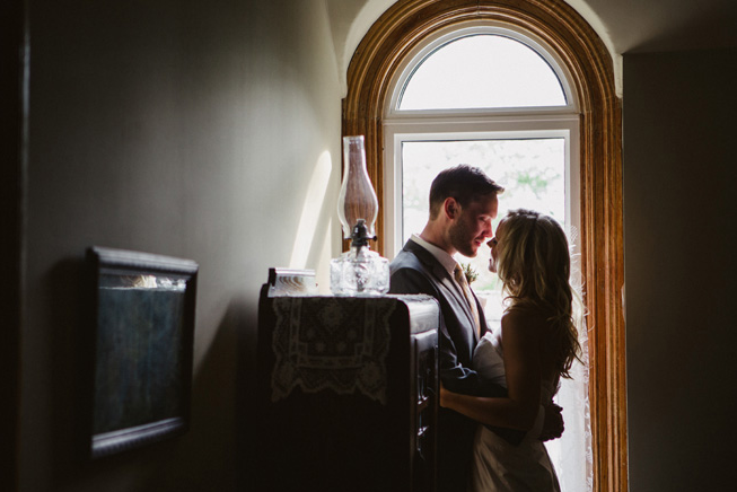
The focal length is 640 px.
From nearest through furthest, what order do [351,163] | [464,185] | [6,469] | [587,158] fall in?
1. [6,469]
2. [351,163]
3. [464,185]
4. [587,158]

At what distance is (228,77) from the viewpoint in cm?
159

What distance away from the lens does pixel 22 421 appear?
0.79m

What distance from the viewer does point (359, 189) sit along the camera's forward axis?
78.4 inches

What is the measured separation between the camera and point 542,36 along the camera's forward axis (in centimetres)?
360

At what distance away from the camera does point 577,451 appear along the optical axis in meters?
3.34

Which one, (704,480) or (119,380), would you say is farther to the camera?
(704,480)

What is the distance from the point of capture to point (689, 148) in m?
3.19

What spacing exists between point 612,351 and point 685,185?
3.02ft

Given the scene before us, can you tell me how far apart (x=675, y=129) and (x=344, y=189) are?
2.07 metres

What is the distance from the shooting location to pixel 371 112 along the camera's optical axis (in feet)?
12.0

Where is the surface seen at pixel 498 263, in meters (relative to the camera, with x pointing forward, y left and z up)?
(2.31, -0.47, -0.06)

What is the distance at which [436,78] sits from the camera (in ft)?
12.4

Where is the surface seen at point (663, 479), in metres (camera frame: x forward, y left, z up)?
(3.14, -1.46, -1.15)

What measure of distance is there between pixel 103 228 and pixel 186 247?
347 millimetres

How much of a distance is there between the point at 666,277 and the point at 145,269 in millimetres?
2795

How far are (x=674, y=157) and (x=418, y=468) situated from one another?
2350 millimetres

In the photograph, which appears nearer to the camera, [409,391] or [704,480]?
[409,391]

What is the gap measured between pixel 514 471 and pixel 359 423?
0.84 metres

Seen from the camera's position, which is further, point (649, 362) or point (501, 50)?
point (501, 50)

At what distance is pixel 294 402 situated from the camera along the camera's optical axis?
1.60 metres

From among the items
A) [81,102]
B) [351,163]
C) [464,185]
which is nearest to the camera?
[81,102]

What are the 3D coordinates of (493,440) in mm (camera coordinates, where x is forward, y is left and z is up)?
(2214, -436, -678)
